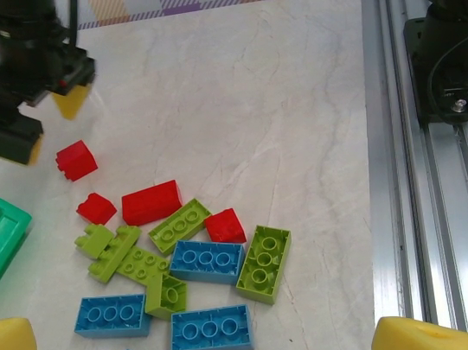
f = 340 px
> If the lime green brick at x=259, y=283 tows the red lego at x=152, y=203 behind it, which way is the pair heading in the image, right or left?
right
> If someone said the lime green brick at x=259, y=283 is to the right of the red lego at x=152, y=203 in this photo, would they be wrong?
no
